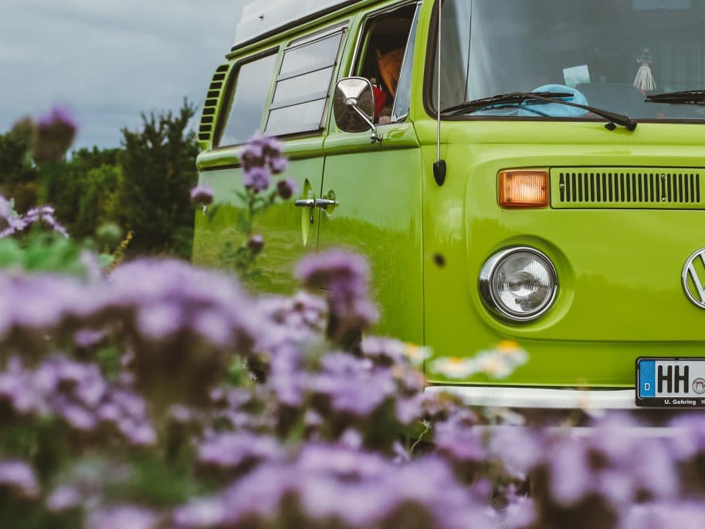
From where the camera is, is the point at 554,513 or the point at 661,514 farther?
the point at 554,513

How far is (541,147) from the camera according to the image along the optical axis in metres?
4.69

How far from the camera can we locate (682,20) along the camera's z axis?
5.40 m

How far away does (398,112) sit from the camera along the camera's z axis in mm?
5310

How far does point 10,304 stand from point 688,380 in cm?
342

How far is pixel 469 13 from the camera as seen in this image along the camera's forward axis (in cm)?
513

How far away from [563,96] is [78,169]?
36.0m

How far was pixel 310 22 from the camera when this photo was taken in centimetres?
685

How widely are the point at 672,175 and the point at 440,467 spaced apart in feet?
10.6

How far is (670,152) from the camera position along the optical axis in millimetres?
4663

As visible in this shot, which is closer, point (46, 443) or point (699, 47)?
point (46, 443)

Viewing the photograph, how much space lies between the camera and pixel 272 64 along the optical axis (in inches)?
295

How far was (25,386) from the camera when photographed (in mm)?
1807

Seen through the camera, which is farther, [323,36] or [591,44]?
[323,36]

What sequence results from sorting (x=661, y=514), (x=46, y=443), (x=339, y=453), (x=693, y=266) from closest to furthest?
(x=661, y=514)
(x=339, y=453)
(x=46, y=443)
(x=693, y=266)

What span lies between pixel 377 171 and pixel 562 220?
3.37 ft

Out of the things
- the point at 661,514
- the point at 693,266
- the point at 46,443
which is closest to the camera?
the point at 661,514

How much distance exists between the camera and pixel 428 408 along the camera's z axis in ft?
10.4

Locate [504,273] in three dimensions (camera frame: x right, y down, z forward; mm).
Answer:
(564, 34, 4581)

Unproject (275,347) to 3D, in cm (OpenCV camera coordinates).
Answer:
(-14, 15, 231)

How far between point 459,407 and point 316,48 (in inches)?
150

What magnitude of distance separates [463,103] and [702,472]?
10.9ft

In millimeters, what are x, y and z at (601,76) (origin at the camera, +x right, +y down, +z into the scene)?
(1054, -800, 5220)
